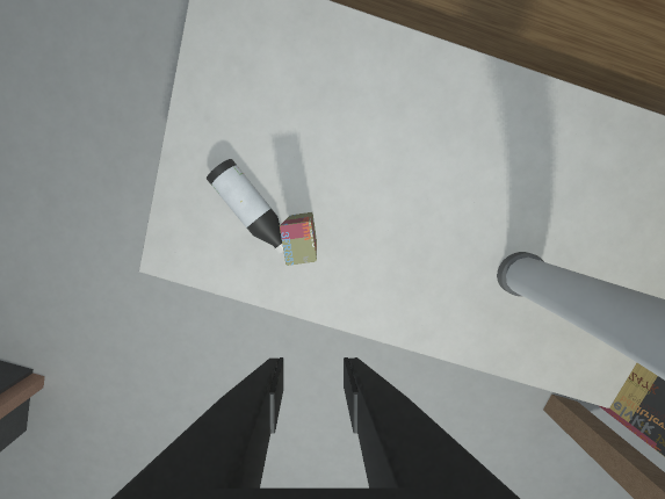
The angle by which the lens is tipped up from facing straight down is 11 degrees.
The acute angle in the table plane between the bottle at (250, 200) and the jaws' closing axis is 52 degrees.
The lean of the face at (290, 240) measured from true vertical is 90 degrees.
